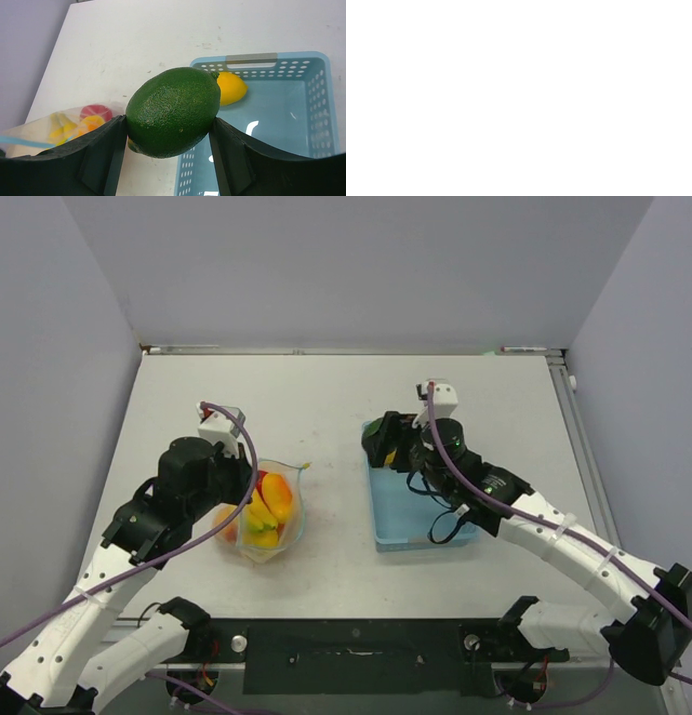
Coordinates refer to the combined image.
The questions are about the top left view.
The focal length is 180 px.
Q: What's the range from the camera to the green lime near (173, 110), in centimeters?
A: 11.8 cm
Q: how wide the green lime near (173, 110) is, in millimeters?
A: 70 mm
